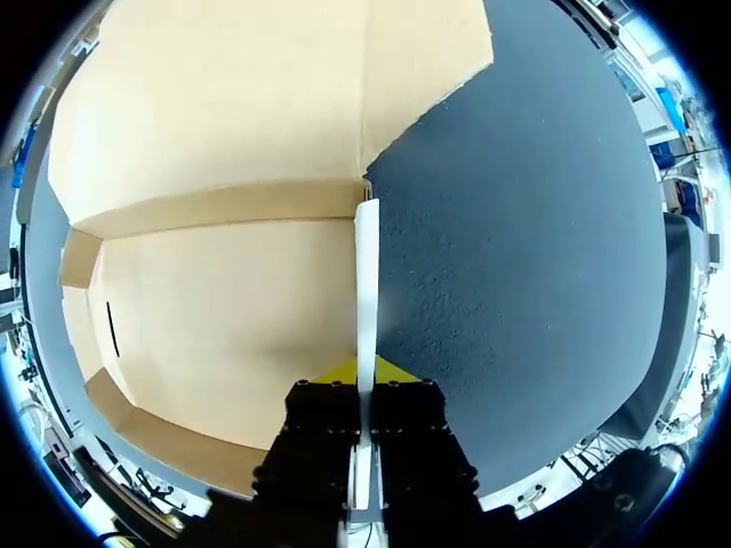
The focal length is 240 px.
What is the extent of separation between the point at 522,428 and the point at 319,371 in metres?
0.151

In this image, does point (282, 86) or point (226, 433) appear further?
point (226, 433)

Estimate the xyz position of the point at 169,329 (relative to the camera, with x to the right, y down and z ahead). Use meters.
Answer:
(-0.112, 0.031, 0.099)

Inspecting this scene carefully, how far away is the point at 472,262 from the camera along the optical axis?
4.28 inches

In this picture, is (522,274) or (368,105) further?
(522,274)

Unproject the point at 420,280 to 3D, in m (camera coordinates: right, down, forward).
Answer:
(0.024, 0.003, 0.108)

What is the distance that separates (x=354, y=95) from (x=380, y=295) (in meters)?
0.094

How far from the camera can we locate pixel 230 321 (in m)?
0.100

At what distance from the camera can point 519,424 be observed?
0.392 ft

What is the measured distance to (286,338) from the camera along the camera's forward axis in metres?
0.102

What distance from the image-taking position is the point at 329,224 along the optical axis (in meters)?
0.098

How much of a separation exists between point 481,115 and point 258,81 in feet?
0.399

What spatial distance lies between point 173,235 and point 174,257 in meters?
0.012

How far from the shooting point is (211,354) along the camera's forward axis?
0.101m

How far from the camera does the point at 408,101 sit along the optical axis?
0.301ft

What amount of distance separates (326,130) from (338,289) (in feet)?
0.225

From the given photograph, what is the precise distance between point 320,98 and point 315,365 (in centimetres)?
12.3

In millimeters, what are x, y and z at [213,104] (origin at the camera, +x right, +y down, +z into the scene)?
(-81, -89, 82)

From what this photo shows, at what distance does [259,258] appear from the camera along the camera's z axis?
0.321ft

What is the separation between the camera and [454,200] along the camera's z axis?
107mm
